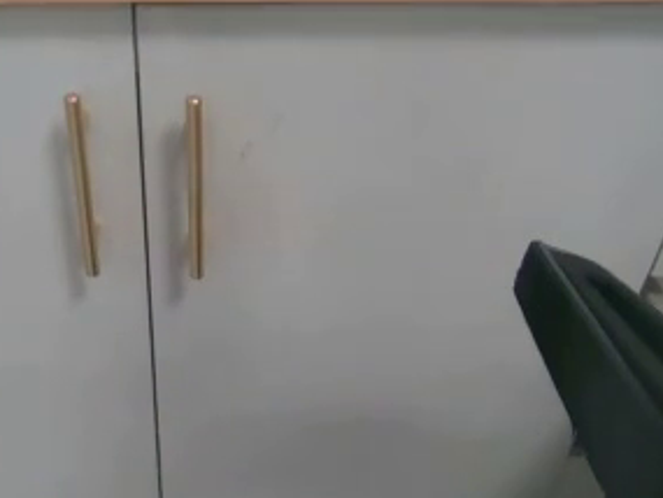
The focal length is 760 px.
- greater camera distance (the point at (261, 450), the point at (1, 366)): the point at (261, 450)
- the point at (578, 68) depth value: 54.6 centimetres
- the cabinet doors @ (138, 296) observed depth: 61.2 centimetres
